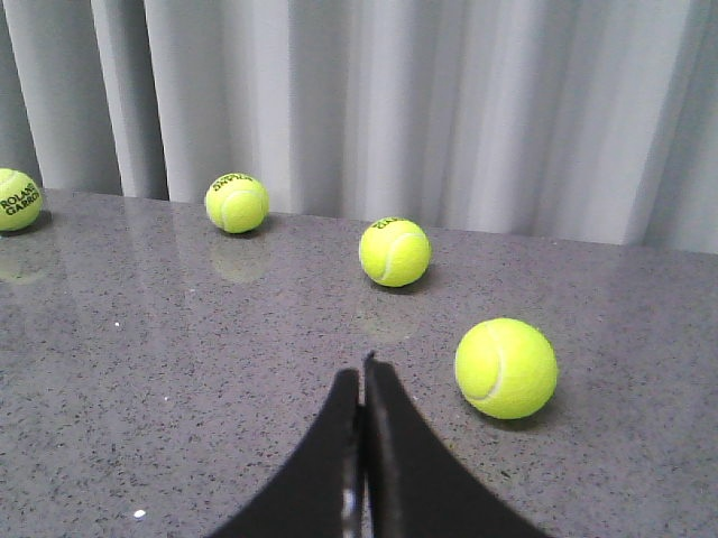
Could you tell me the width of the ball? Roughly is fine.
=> 7 centimetres.
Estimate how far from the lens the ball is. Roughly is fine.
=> 35 centimetres.
